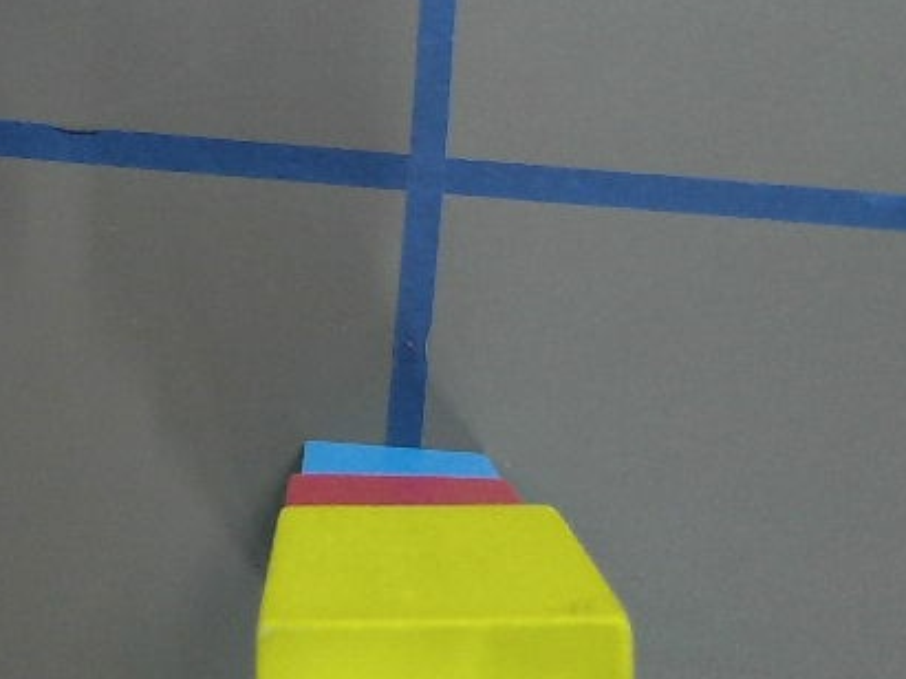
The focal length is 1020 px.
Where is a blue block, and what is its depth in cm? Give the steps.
Pixel: (402, 459)
Endpoints: (305, 457), (492, 463)
Span in the image = √((492 - 305)² + (463 - 457)²) = 187 px
True span ≈ 5.0 cm
Depth = focal length × true span / span in the image = 1020 × 5.0 / 187 = 27.3 cm
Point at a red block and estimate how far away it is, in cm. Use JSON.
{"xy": [318, 488], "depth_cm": 22.1}
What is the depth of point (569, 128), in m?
0.284
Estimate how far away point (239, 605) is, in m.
0.281
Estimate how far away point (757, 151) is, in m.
0.285
